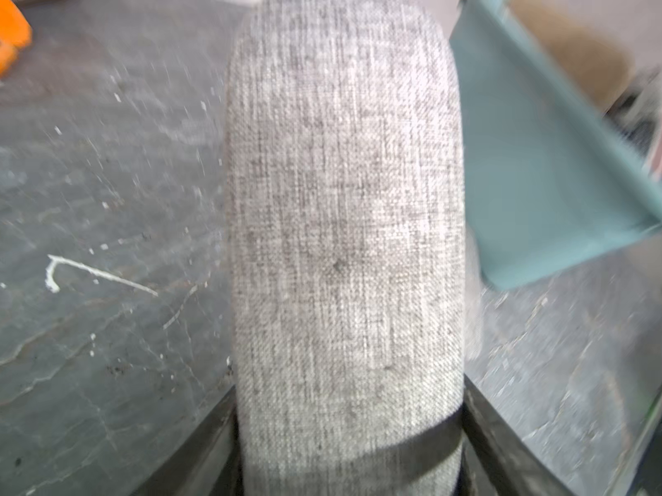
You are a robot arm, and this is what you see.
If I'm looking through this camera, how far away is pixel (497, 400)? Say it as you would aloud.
two hundred fifty-three millimetres

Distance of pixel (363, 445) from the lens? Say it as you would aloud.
sixty-seven millimetres

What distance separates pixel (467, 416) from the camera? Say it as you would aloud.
eighty-one millimetres

